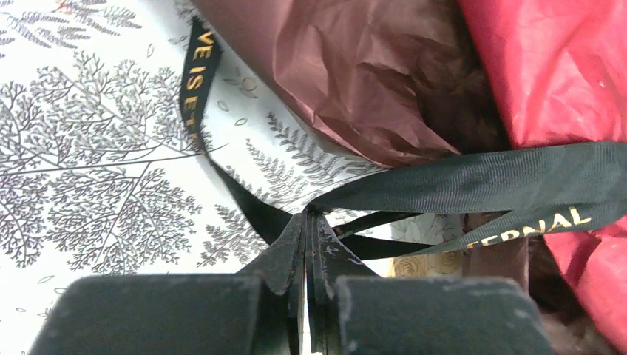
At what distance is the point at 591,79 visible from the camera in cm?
11.4

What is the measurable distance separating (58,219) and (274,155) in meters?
0.104

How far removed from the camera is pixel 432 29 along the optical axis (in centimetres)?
13.4

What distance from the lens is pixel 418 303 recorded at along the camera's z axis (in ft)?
0.102

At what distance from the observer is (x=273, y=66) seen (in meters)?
0.125

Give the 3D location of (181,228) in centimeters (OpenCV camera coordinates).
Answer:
(-6.7, 2.4, 15.9)

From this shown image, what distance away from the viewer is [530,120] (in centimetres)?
12.0

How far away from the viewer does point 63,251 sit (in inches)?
5.46

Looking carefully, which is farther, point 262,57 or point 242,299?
point 262,57

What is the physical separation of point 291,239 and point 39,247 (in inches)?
4.55

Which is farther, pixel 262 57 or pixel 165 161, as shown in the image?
pixel 165 161

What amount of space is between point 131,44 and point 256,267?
0.131m

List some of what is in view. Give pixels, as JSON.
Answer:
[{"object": "ribbon", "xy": [480, 177]}]

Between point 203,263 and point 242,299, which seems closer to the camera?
point 242,299

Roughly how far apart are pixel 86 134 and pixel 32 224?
0.143ft

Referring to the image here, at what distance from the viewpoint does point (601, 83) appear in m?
0.114

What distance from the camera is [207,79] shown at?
163 millimetres

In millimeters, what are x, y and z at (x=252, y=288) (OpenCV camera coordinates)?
(-7, 11, 33)
